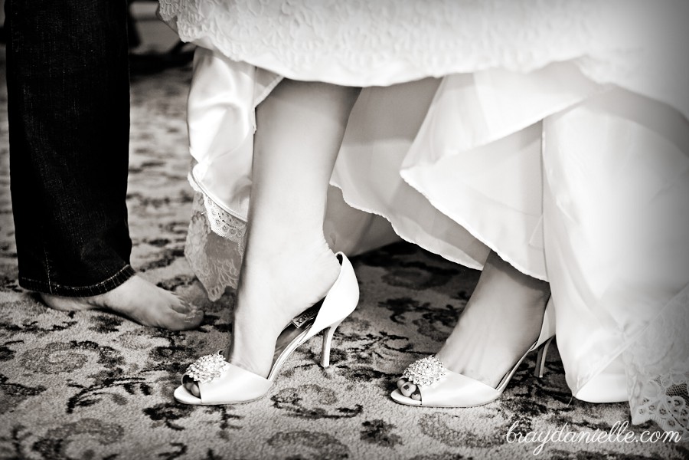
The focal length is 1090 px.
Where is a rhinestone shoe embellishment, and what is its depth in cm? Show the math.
Location: (425, 371)
Opposite edges: (402, 376), (445, 367)
Apparent size = sqrt((445 - 402)^2 + (376 - 367)^2) = 44 px
True size: about 4.8 cm
Depth = focal length * true size / apparent size = 1090 * 4.8 / 44 = 118.9 cm
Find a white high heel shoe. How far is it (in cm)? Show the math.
Location: (303, 327)
Opposite edges: (182, 402), (358, 290)
Apparent size = sqrt((358 - 182)^2 + (402 - 290)^2) = 209 px
True size: about 22.1 cm
Depth = focal length * true size / apparent size = 1090 * 22.1 / 209 = 115.3 cm
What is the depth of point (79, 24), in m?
1.268
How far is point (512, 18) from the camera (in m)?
1.054
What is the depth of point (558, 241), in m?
1.136
